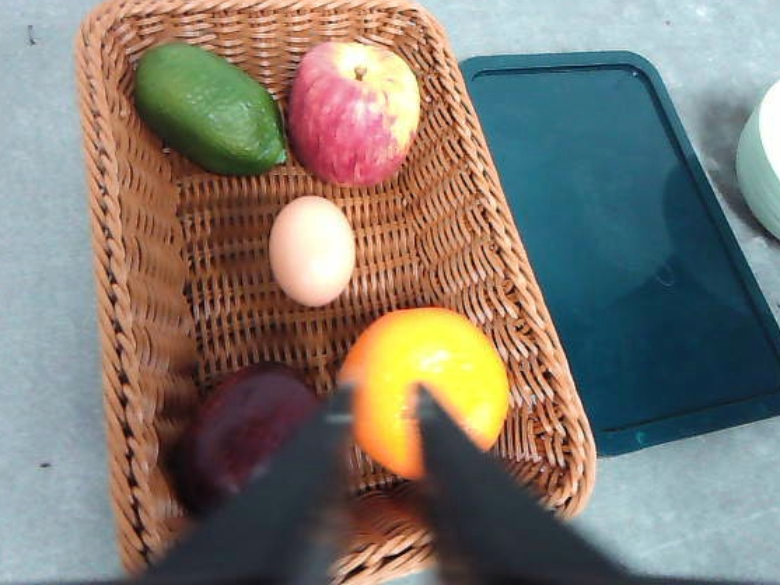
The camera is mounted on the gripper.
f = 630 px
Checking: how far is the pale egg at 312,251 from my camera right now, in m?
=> approximately 0.308 metres
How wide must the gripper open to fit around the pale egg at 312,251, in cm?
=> approximately 4.2 centimetres
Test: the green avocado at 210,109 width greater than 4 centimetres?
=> yes
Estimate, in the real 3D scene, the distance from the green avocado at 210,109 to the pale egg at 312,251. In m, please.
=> approximately 0.088 metres
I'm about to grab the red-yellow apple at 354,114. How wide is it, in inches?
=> approximately 2.7 inches
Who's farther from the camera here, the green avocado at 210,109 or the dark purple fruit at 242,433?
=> the green avocado
